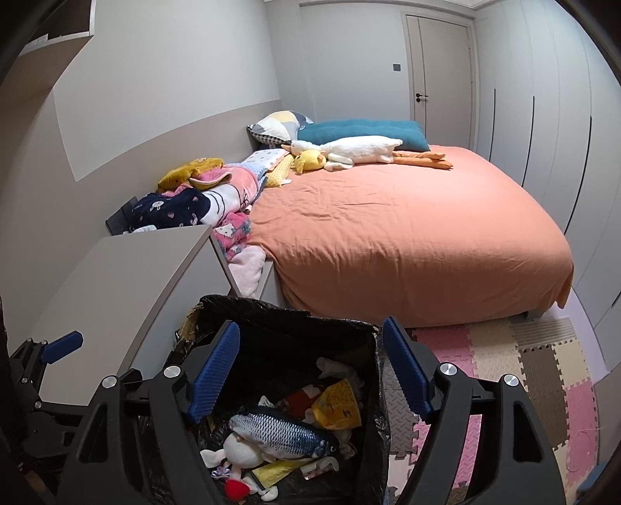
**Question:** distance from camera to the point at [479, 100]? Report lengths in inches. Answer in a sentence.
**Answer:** The camera's distance to the point at [479, 100] comes out to 73.4 inches.

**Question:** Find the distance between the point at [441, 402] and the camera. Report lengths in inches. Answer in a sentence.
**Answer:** The point at [441, 402] lies at roughly 2.6 inches from the camera.

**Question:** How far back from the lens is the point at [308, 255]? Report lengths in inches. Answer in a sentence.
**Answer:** The camera is separated from the point at [308, 255] by 33.3 inches.

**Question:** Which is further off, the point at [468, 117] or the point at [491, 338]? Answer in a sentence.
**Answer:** Comparing the point at [491, 338] and the point at [468, 117], the more distant object is the point at [468, 117].

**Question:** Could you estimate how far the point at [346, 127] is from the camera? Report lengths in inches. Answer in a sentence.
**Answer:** The z-distance from the camera to the point at [346, 127] is 64.6 inches.

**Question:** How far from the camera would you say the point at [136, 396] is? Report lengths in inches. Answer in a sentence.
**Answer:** The camera sees the point at [136, 396] at a depth of 2.6 inches.

